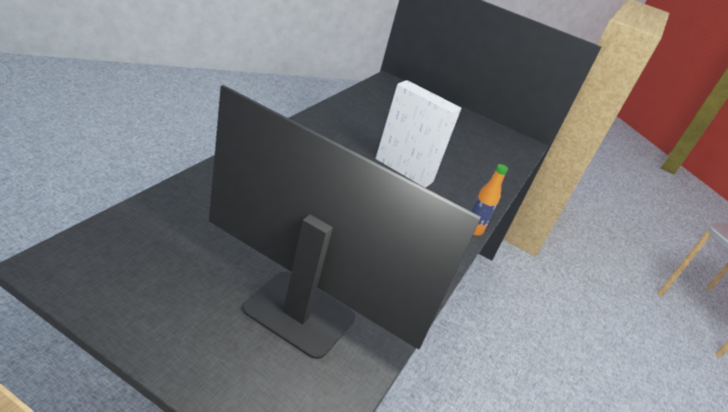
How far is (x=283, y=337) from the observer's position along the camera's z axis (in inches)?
45.59

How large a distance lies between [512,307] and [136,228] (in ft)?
5.580

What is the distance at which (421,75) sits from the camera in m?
2.429

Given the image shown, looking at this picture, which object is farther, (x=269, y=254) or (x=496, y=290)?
(x=496, y=290)

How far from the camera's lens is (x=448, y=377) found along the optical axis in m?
2.035

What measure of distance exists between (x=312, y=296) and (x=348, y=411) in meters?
0.244

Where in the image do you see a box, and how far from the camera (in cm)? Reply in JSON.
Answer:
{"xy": [416, 132], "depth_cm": 172.3}

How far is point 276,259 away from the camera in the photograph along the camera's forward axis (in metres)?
1.185

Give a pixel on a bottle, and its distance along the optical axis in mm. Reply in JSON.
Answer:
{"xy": [488, 199], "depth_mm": 1564}

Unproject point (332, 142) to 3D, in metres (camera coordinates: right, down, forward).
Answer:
(-0.057, -0.114, 0.973)

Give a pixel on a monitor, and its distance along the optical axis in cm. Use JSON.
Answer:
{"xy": [330, 230], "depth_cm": 105.7}

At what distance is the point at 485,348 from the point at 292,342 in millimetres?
1260

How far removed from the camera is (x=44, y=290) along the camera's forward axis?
111.9 cm

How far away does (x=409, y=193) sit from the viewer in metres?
0.937

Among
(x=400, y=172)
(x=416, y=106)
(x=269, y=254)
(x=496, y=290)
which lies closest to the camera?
(x=269, y=254)

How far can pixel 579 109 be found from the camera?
2362mm

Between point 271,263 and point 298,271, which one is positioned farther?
point 271,263

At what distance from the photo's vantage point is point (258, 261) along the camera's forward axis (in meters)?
1.334

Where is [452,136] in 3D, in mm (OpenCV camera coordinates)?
(352, -274, 2136)

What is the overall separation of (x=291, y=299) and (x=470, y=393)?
1.109 m
